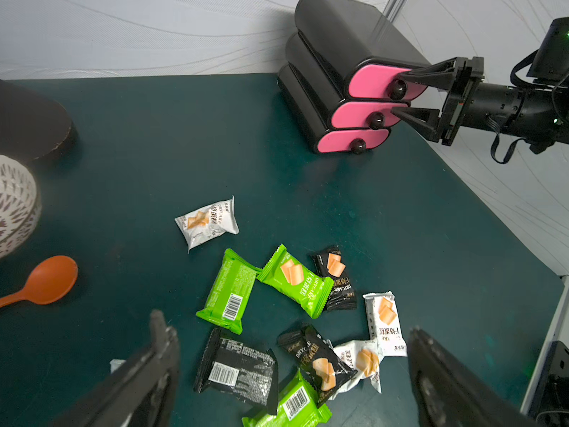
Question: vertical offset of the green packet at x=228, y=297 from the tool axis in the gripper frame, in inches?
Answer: down: 5 in

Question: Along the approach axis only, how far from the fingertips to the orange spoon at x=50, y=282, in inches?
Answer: about 4 in

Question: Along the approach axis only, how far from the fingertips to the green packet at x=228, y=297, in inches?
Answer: about 5 in

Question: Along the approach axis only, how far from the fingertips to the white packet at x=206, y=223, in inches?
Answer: about 8 in

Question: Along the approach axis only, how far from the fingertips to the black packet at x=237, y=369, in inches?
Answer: about 3 in

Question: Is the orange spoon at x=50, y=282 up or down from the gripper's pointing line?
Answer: down

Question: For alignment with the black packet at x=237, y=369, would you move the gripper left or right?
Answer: left

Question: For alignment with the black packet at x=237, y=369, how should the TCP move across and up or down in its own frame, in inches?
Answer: left: 2 in / down: 6 in

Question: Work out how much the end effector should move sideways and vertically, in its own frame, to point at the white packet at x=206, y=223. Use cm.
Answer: left: 11 cm / down: 7 cm

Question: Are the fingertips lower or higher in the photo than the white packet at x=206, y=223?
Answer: lower

